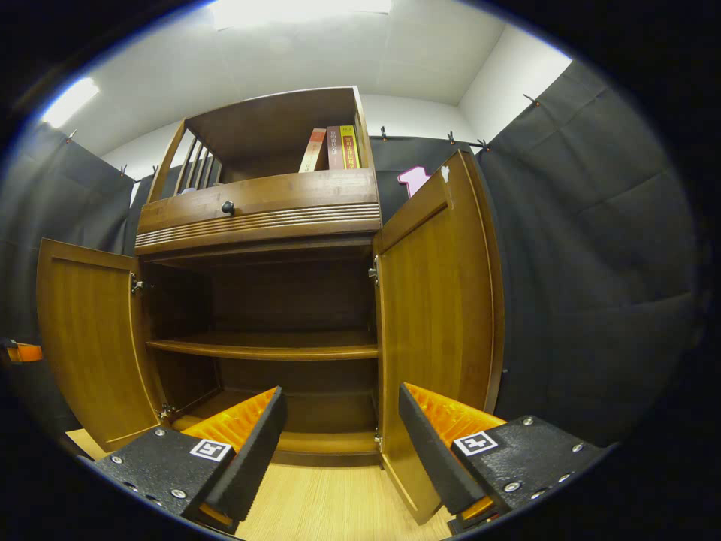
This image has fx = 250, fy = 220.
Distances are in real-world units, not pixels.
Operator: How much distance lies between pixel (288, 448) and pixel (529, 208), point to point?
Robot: Roughly 1321 millimeters.
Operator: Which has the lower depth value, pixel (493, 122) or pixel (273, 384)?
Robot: Pixel (273, 384) is in front.
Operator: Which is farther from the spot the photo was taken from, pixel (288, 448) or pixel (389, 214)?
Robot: Pixel (389, 214), by depth.
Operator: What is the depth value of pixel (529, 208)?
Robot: That's 861 millimeters.
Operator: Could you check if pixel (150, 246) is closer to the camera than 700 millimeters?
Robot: yes
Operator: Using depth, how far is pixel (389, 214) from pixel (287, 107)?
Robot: The distance is about 659 millimeters.
